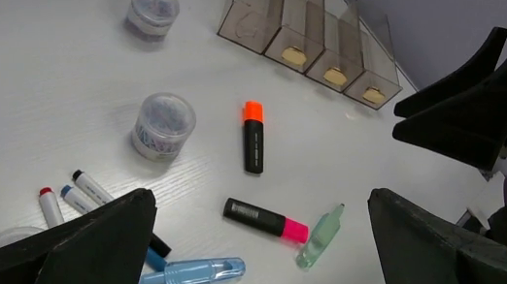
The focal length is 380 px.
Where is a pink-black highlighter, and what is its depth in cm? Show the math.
Pixel: (263, 220)
Edges: (224, 207), (308, 235)
Size in pixels = sqrt((308 - 224)^2 + (235 - 207)^2) = 89 px
Actual size: about 10.9 cm
Depth = focal length * actual size / size in pixels = 380 * 10.9 / 89 = 46.5 cm
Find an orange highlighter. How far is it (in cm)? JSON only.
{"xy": [252, 113], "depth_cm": 51.8}
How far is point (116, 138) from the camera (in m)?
0.419
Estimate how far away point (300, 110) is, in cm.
59.5
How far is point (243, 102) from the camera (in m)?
0.542
